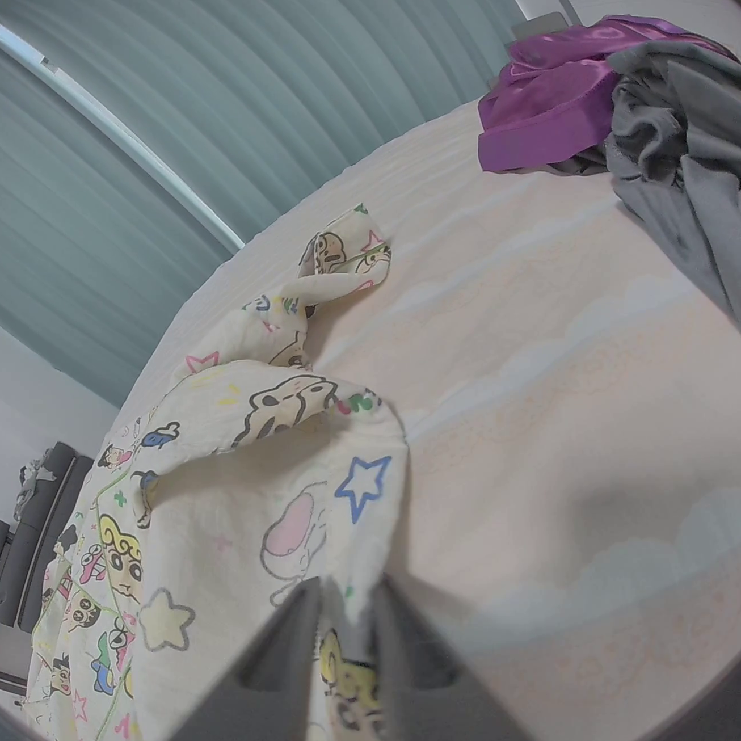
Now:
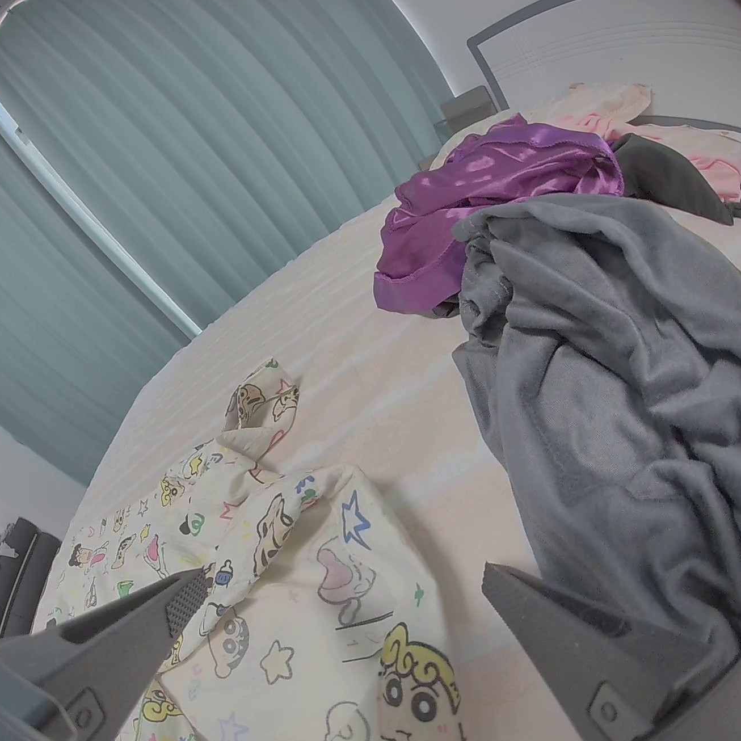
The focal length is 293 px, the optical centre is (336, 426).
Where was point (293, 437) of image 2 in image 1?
[392, 286]
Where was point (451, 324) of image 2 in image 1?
[589, 179]
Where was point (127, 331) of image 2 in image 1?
[169, 249]
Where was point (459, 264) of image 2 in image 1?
[605, 107]
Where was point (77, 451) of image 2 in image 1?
[115, 376]
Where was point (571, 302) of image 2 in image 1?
moved
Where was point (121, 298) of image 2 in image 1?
[162, 215]
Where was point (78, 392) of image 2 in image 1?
[118, 315]
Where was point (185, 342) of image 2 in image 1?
[230, 260]
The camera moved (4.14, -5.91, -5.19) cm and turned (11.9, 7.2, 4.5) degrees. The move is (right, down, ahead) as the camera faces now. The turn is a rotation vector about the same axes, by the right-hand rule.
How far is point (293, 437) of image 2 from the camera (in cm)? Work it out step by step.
In image 1: (392, 286)
Lens distortion: too large to triangulate
Depth: about 23.4 cm
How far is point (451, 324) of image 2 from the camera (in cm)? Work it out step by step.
In image 1: (589, 179)
Lens distortion: too large to triangulate
Depth: about 21.3 cm
